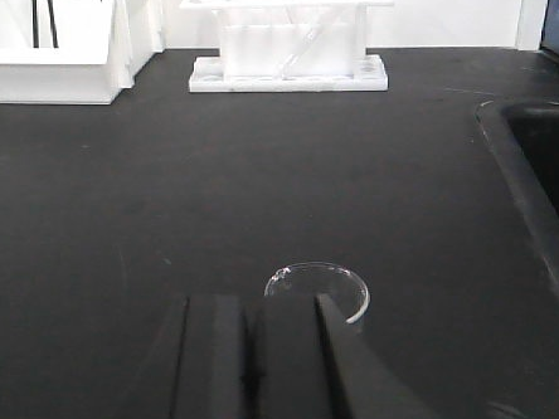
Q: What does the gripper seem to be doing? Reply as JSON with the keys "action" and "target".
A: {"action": "reaching toward or lining up with an object", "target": "clear round dish-like object"}
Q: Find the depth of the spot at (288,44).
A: 0.67 m
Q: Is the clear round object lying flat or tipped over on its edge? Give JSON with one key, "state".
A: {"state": "lying flat"}
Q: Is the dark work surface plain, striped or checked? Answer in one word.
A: Plain
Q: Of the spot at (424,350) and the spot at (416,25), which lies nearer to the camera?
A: the spot at (424,350)
